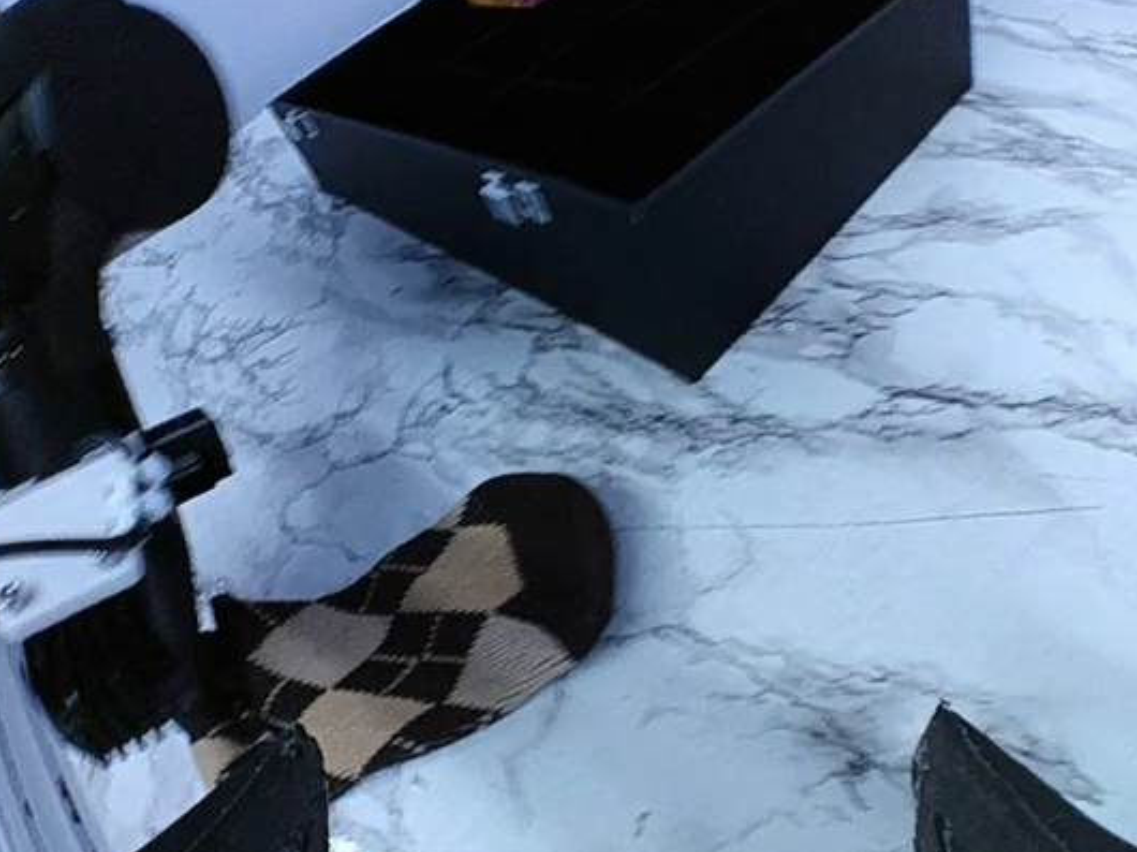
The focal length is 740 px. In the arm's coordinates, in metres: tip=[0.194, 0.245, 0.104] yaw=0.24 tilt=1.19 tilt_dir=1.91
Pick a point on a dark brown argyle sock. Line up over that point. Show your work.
Dark brown argyle sock: pixel (395, 666)
Spot straight below the gripper: (709, 848)
Gap right in the image ≈ -0.093 m
Gap up in the image ≈ 0.058 m
Image right, in the arm's axes = (cos(yaw), sin(yaw)) = (cos(0.24), sin(0.24)) = (0.971, 0.238)
Image up, in the arm's axes = (-sin(yaw), cos(yaw)) = (-0.238, 0.971)
Move = gap right × image right + gap up × image up = -0.093 × (0.971, 0.238) + 0.058 × (-0.238, 0.971) = (-0.104, 0.034) m
Goal = tip + move = (0.194, 0.245) + (-0.104, 0.034) = (0.090, 0.279) m
Length of the move = √((-0.104)² + 0.034²) = 0.109 m
Lined up before moving (within 0.02 m)? 0.109 ≥ 0.02, so no
